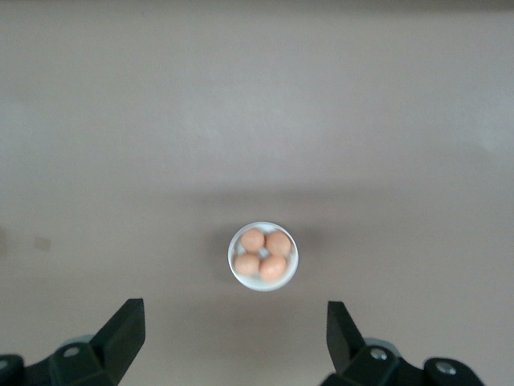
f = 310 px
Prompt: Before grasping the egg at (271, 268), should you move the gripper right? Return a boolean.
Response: True

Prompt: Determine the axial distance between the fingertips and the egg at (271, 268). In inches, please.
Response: 14.2

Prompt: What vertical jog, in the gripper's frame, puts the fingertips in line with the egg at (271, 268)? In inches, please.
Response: down by 4.4

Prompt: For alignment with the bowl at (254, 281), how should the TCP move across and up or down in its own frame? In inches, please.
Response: right by 0.2 and down by 5.5

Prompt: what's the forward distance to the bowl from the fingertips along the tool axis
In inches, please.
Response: 14.6

